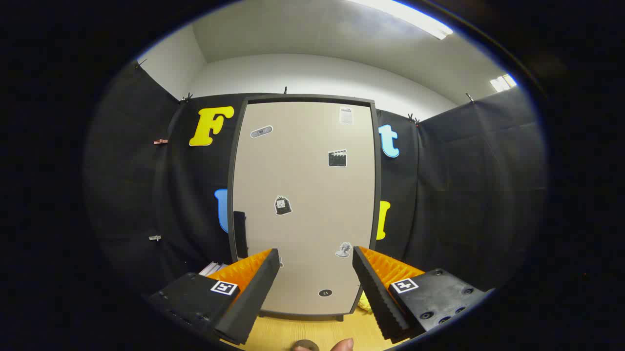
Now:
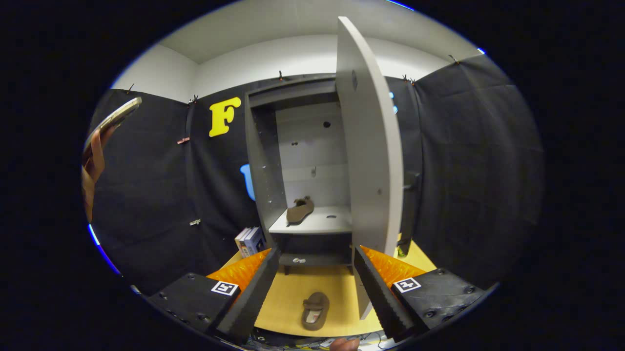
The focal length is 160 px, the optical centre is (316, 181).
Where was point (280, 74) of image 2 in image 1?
[285, 90]
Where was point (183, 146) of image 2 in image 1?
[159, 147]
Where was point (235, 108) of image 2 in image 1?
[226, 118]
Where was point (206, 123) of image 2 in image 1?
[189, 128]
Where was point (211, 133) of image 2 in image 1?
[191, 142]
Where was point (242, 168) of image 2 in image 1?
[217, 193]
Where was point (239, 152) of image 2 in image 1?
[216, 170]
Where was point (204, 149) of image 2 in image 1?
[180, 158]
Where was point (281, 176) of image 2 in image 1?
hidden
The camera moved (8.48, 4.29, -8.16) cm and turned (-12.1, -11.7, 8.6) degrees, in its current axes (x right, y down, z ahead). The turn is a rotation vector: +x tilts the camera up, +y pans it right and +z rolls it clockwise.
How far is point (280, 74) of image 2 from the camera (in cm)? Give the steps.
Match in image 1: (285, 90)
Lens distortion: too large to triangulate
Depth by eye ≈ 81.5 cm
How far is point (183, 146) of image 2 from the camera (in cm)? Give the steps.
Match in image 1: (159, 147)
Lens distortion: too large to triangulate
Depth by eye ≈ 83.4 cm
